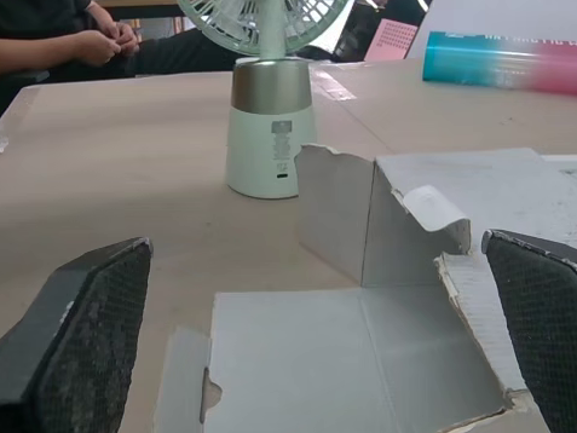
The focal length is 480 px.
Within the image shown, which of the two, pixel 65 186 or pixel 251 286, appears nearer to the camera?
pixel 251 286

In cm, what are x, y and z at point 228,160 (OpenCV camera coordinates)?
(-4.8, -4.4, 37.2)

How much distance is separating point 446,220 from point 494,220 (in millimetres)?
40

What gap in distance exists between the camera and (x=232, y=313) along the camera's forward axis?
25.1 centimetres

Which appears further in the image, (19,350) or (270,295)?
(270,295)

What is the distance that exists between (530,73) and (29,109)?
1.999 feet

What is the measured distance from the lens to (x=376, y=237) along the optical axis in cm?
25.0

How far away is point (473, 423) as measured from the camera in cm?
10.6

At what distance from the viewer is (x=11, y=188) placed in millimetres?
377

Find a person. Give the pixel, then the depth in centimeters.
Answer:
(1, 23), 107.7 centimeters

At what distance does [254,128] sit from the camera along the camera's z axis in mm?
341

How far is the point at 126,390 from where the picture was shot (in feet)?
0.27

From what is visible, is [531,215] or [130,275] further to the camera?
[531,215]

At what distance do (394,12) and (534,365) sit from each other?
0.98m

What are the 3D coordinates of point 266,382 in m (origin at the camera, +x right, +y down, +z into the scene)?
(-0.010, 0.075, 0.214)

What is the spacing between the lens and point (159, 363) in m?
0.22

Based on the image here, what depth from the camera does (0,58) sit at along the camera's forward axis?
1.02 metres

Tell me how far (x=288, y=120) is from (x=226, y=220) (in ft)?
0.27
